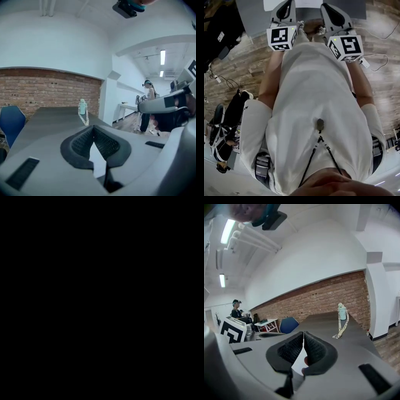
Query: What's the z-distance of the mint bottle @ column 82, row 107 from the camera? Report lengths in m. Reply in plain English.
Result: The image puts the mint bottle @ column 82, row 107 at a depth of 0.82 meters.
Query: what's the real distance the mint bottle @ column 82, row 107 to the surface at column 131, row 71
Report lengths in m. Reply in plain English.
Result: The distance separating the mint bottle @ column 82, row 107 and the surface at column 131, row 71 is roughly 2.93 meters.
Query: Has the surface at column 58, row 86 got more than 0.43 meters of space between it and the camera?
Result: yes
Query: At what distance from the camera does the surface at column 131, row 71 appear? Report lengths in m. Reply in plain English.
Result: From the viewpoint of this photo, the surface at column 131, row 71 is 2.54 meters away.
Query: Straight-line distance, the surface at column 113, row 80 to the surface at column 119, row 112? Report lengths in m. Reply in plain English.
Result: distance from the surface at column 113, row 80 to the surface at column 119, row 112 is roughly 1.49 meters
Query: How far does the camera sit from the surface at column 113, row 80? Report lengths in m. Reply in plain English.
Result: From the look of it, the surface at column 113, row 80 is 1.62 meters from the camera.
